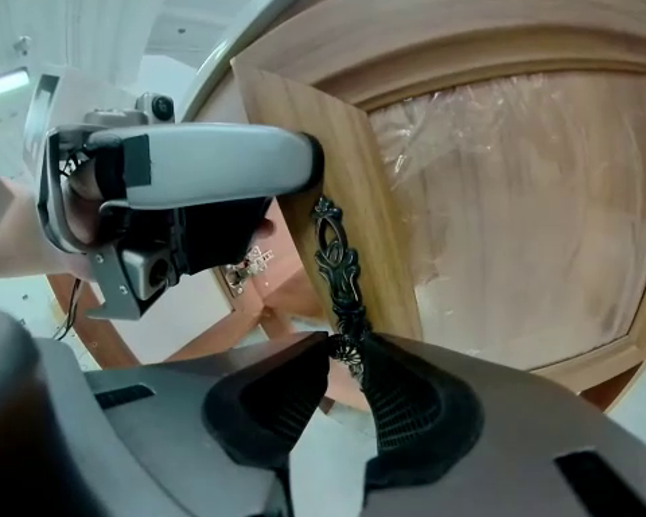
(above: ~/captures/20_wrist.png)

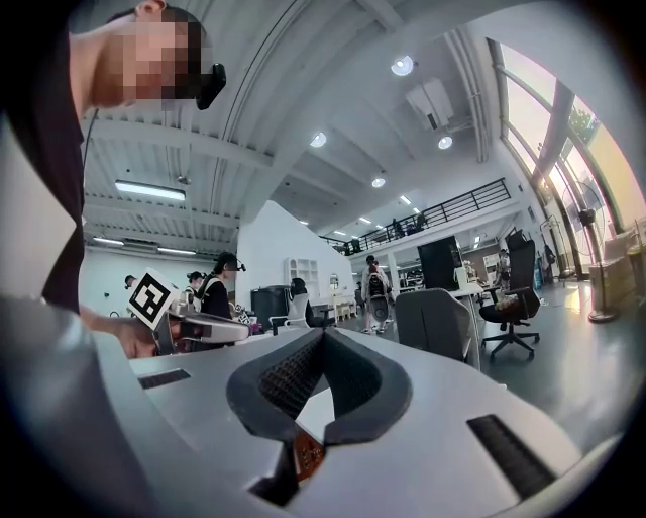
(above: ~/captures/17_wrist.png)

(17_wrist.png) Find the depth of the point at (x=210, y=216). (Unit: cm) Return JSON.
{"value_cm": 278.0}
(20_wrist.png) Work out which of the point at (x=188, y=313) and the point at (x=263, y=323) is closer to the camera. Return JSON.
{"value": "point at (x=188, y=313)"}
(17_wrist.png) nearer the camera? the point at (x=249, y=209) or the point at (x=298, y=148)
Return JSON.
{"value": "point at (x=298, y=148)"}
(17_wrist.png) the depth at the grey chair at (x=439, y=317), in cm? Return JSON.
{"value_cm": 65.9}
